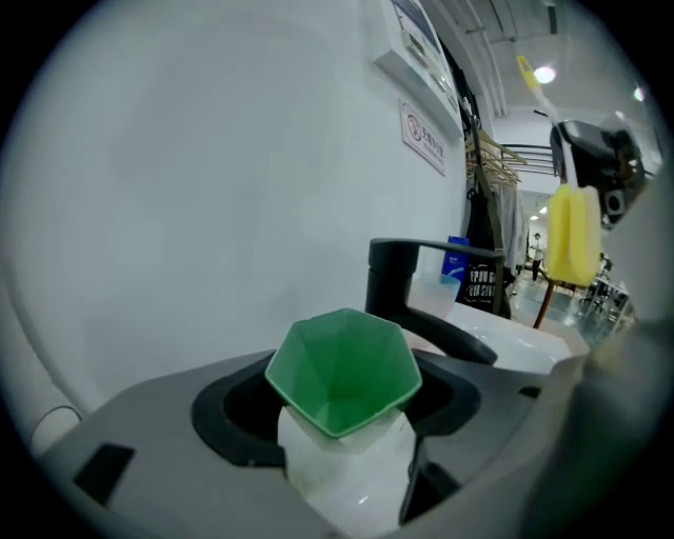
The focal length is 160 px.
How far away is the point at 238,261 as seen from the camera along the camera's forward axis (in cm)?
14.0

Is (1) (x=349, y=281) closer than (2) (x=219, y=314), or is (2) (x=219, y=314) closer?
(2) (x=219, y=314)

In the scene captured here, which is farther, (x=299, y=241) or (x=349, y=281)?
(x=349, y=281)

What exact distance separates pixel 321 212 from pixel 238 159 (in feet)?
0.352

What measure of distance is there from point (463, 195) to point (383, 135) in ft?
1.533

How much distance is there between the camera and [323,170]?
17.5 centimetres

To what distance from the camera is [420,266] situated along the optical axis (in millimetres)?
382

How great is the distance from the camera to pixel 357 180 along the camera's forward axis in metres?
0.211

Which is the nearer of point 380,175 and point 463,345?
point 463,345

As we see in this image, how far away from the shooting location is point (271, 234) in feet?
0.510

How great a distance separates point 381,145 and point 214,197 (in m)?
0.263

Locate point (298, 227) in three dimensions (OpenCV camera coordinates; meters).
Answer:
(-0.045, -0.047, 0.173)

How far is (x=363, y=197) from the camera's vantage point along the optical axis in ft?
0.737

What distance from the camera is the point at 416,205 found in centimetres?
32.3

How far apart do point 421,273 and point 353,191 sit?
0.298 m

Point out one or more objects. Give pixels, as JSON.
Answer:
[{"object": "cup", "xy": [341, 368]}]

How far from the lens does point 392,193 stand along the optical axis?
0.264 m

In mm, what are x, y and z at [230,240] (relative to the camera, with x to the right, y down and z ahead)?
(-102, -27, 131)
